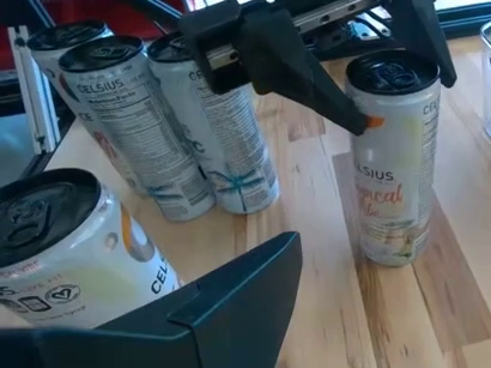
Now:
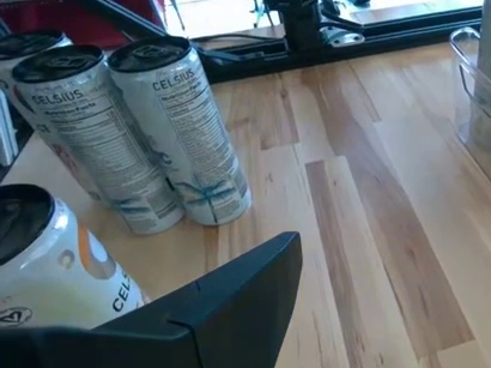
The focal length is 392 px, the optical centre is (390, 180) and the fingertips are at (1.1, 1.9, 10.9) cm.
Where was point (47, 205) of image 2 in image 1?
[94, 189]
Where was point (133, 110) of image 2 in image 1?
[169, 100]
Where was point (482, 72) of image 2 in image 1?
out of view
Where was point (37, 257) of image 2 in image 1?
[85, 238]
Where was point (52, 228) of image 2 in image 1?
[98, 211]
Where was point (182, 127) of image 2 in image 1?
[215, 117]
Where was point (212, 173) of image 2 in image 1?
[243, 162]
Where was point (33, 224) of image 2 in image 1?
[81, 207]
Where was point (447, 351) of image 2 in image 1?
[472, 346]
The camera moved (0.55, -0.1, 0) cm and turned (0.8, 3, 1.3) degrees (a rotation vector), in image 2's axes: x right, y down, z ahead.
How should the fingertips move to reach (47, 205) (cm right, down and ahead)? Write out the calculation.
Same point in image 1: (94, 189)
Lens distortion: small
With the camera's turn undone = (94, 189) rotated by (-0.8, -3, -1.3) degrees = (61, 202)
Disparity in x = 61 − 47 = 14 px
Pixels from centre = 61 − 390 = -329 px
Depth = (focal length × move right − pixels from centre × move ahead) / disparity = (392 × 0.55 − (-329) × 0) / 14 = (215.6 − 0) / 14 = 215.6 / 14 = 15.4 cm
Right of the camera ≈ -13.7 cm
Down from the camera ≈ 1.0 cm
Offset = (right, down, depth) − fingertips = (-13.7, 1.0, 15.4) − (1.1, 1.9, 10.9) = (-14.8, -0.9, 4.5) cm
Would closing now pinch that exact spot? no
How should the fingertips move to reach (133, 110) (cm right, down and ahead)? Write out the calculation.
Same point in image 1: (169, 100)
Lens distortion: small
With the camera's turn undone = (169, 100) rotated by (-0.8, -3, -1.3) degrees = (140, 109)
Disparity in x = 140 − 133 = 7 px, too small to triangulate
Estimated depth ≈ 27.2 cm
Right of the camera ≈ -18.1 cm
Down from the camera ≈ -4.9 cm
Offset = (right, down, depth) − fingertips = (-18.1, -4.9, 27.2) − (1.1, 1.9, 10.9) = (-19.2, -6.8, 16.3) cm
Would closing now pinch that exact spot? no
